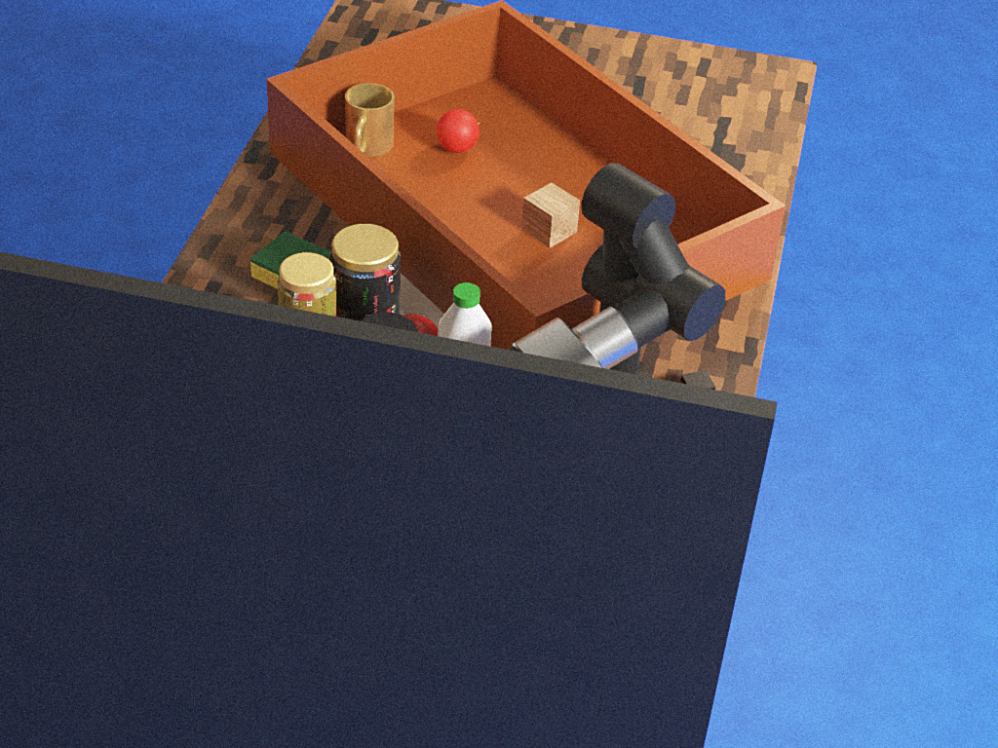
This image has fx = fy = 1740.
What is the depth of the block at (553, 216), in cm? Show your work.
Real size ≈ 8.6 cm
Endpoints: (524, 197), (576, 231)
Size in the image = √((576 − 524)² + (231 − 197)²) = 62 px
Distance from the camera = focal length × real size / size in the image = 1740 × 8.6 / 62 = 241.4 cm
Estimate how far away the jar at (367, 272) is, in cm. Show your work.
Real size ≈ 8.0 cm
Endpoints: (333, 272), (400, 272)
Size in the image = 400 − 333 = 67 px
Distance from the camera = focal length × real size / size in the image = 1740 × 8.0 / 67 = 207.8 cm
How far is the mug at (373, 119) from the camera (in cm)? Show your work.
Real size ≈ 6.6 cm
Endpoints: (345, 119), (393, 119)
Size in the image = 393 − 345 = 48 px
Distance from the camera = focal length × real size / size in the image = 1740 × 6.6 / 48 = 239.2 cm
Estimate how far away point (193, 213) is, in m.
3.354
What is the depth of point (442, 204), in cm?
236.3
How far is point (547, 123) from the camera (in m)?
2.522
